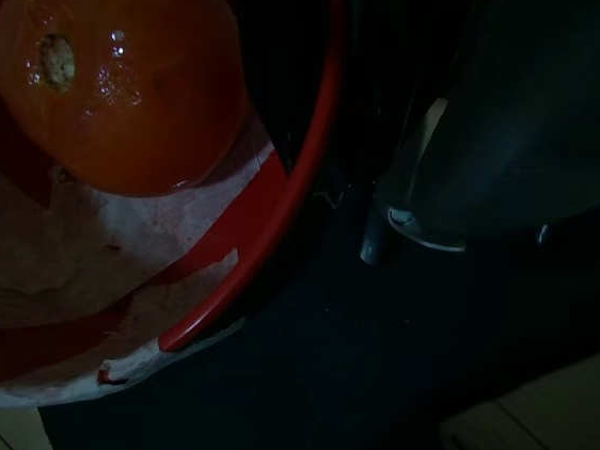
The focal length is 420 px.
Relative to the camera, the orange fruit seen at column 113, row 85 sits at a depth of 96 millimeters.
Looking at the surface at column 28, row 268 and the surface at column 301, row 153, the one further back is the surface at column 28, row 268.
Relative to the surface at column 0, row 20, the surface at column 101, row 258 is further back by 37 millimeters.
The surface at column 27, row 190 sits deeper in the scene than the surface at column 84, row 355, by 41 millimeters.
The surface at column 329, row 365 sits 598 millimeters from the camera.
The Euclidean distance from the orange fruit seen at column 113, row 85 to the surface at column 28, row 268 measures 72 millimeters.
